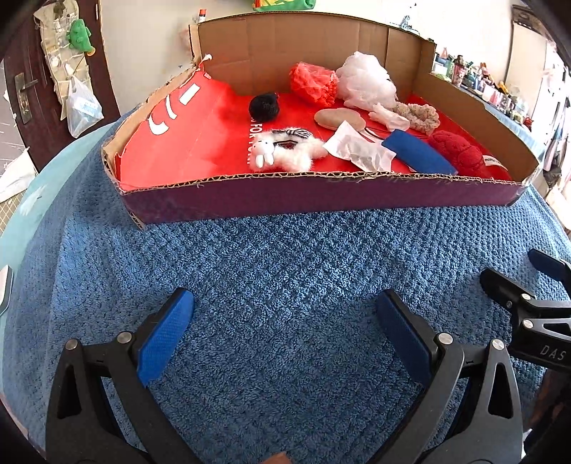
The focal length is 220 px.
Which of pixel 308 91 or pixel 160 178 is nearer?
pixel 160 178

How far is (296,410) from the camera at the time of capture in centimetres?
7.0

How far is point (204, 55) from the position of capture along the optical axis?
0.762ft

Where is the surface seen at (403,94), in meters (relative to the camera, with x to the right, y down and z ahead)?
(0.210, -0.232, 0.291)

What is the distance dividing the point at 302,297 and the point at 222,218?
7.0 centimetres

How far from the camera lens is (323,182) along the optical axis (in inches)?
4.11

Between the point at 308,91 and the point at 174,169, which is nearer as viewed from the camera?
the point at 174,169

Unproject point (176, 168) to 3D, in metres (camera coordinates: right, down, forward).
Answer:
(-0.078, -0.044, 0.145)

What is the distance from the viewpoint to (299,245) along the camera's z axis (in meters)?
0.125

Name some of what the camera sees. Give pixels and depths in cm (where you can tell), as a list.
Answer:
- white mesh puff (366, 80)
- white fluffy bunny toy (282, 152): 15.6 cm
- dark door (21, 89)
- red plush (460, 152): 15.6 cm
- beige scrunchie (423, 116): 21.8 cm
- blue cloth (418, 152): 16.8 cm

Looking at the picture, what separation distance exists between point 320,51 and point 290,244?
0.296m

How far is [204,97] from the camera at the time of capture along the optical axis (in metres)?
0.221

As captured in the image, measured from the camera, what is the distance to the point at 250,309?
0.332ft

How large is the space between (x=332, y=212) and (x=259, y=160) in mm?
63

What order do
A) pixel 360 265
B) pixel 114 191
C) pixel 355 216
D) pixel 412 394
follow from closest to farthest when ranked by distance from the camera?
pixel 412 394
pixel 360 265
pixel 355 216
pixel 114 191

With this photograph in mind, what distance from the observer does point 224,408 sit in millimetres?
69

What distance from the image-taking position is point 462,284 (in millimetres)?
103

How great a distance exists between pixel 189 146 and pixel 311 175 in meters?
0.121
